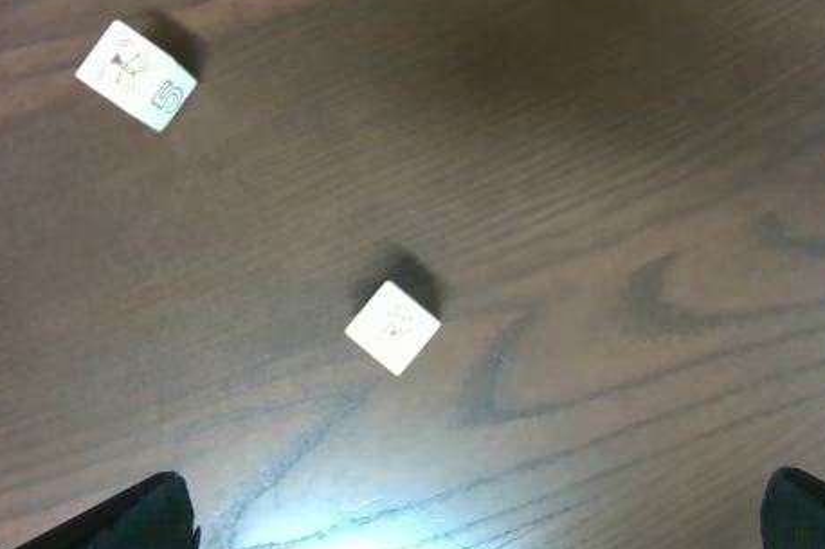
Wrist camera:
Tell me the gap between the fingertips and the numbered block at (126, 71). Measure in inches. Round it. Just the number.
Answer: 10
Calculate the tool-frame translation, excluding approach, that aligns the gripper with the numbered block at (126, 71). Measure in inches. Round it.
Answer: left by 6 / up by 2
